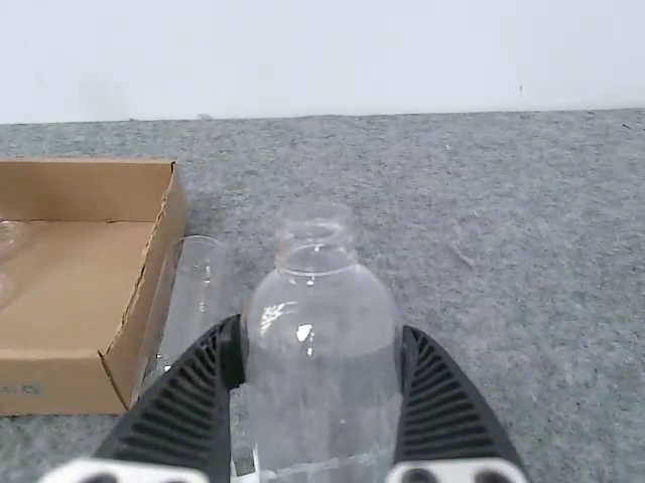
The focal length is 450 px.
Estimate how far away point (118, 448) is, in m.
0.08
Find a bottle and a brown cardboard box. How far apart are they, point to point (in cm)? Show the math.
Bottle: at (320, 357), depth: about 12.2 cm
Brown cardboard box: at (106, 216), depth: about 33.4 cm
Offset in the image plane: about 17.0 cm
Depth offset = 33.4 - 12.2 = 21.2 cm
Distance = sqrt(offset in the image plane^2 + depth offset^2) = sqrt(17.0^2 + 21.2^2) = 27.2 cm
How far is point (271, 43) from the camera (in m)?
0.43
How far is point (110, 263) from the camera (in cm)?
30.9
